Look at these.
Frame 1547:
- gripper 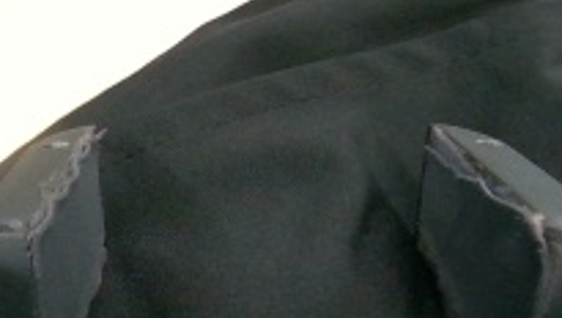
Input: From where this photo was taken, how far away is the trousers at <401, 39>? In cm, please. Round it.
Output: I'd estimate 14 cm.
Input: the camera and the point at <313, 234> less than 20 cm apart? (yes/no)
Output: yes
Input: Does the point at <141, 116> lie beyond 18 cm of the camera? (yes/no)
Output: no
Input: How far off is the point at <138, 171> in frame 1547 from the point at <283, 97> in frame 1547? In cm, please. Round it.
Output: Approximately 3 cm.
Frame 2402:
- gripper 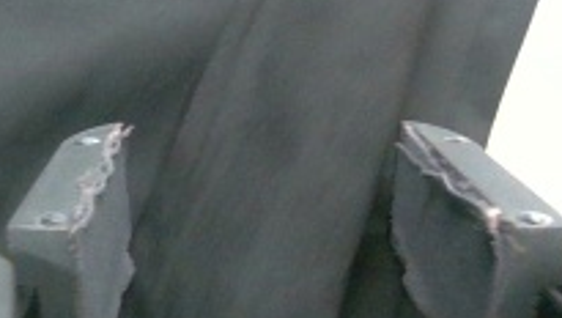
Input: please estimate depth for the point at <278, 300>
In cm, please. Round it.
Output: I'd estimate 11 cm.
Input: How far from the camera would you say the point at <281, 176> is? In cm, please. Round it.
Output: About 13 cm from the camera.
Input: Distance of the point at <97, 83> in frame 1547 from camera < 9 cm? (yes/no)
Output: no
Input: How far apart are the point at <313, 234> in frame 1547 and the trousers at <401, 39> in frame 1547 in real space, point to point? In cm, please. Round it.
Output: It comes to 5 cm.
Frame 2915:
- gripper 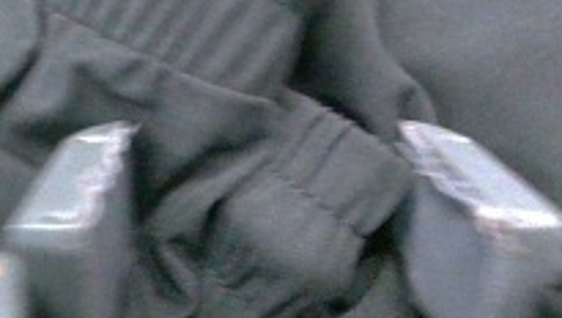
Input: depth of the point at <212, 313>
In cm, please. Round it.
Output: The depth is 9 cm.
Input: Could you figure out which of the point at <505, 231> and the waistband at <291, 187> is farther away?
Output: It's the waistband at <291, 187>.
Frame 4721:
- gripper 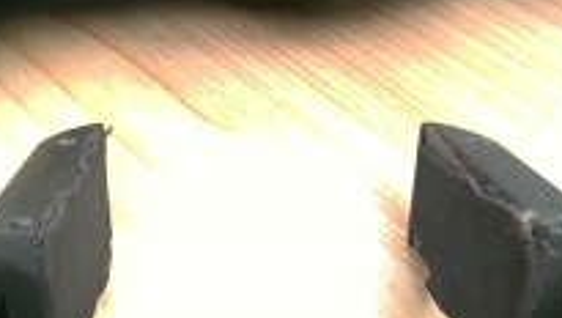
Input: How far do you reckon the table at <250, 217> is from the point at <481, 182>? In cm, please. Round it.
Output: ~5 cm
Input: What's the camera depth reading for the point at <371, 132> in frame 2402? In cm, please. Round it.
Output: Looks like 13 cm.
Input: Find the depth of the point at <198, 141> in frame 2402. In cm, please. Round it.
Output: 14 cm from the camera.
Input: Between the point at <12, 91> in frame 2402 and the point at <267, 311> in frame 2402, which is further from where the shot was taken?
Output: Farther: the point at <12, 91> in frame 2402
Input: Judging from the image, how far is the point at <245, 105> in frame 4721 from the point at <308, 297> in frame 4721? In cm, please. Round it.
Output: I'd say 4 cm.
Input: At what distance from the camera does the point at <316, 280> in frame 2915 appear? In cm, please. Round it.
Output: I'd estimate 9 cm.
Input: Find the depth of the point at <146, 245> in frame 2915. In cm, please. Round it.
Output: The camera is 10 cm from the point at <146, 245> in frame 2915.
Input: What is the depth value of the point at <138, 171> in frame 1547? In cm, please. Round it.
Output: 11 cm from the camera.
